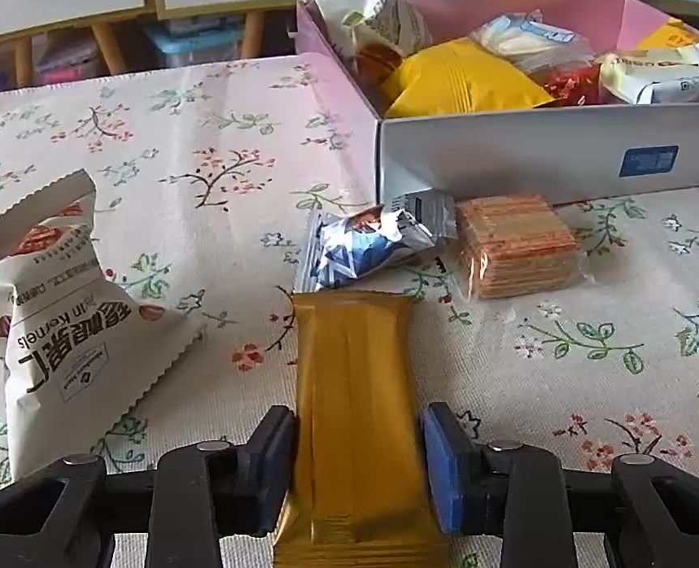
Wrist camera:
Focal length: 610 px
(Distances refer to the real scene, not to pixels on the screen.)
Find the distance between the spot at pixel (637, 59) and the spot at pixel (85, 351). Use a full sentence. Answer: Taking depth into account, the spot at pixel (637, 59) and the spot at pixel (85, 351) are 0.279 m apart.
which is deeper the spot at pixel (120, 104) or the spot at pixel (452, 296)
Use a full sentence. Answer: Seen from the camera, of the spot at pixel (120, 104) and the spot at pixel (452, 296) the further one is the spot at pixel (120, 104).
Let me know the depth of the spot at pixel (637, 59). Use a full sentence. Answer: The distance from the camera to the spot at pixel (637, 59) is 0.269 m.
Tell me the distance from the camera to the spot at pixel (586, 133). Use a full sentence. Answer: Looking through the camera, the spot at pixel (586, 133) is about 0.228 m away.
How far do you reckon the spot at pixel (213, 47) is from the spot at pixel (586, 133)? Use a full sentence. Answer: A string stretched from the spot at pixel (213, 47) to the spot at pixel (586, 133) would measure 0.975 m.
